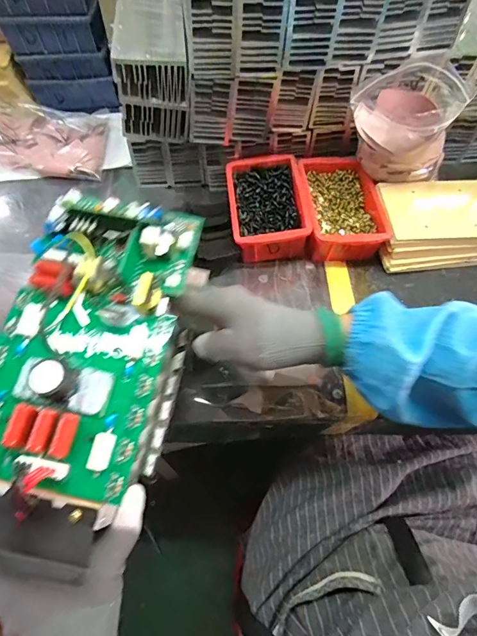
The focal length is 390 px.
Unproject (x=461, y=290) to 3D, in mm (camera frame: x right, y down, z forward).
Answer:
(290, -36, 502)

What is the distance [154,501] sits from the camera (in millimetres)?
1060

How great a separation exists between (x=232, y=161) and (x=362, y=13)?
0.219 m

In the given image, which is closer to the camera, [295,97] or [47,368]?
[47,368]

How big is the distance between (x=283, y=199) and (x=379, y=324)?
28.3 centimetres

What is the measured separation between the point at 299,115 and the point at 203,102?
0.408 feet

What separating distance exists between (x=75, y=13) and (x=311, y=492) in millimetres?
720

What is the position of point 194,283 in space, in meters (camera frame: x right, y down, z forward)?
(-0.048, -0.038, 0.425)

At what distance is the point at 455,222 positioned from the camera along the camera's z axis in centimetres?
48.5

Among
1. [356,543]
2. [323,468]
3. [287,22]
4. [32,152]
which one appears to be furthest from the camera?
[32,152]

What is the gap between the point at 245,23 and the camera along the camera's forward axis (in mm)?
383

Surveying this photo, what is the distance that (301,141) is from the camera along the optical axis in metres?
0.530

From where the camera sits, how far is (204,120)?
18.80 inches

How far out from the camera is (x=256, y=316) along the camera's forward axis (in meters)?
0.320

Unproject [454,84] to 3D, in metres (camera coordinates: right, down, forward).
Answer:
(0.245, -0.263, 0.436)

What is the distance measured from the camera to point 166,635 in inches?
38.42

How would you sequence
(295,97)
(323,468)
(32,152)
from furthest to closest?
(32,152), (323,468), (295,97)

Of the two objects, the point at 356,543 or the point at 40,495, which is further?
the point at 356,543

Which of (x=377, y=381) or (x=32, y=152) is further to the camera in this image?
(x=32, y=152)

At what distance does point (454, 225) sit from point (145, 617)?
1121 millimetres

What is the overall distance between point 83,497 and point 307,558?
1.020ft

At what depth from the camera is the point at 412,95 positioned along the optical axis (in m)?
0.468

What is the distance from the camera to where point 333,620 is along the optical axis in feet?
1.202
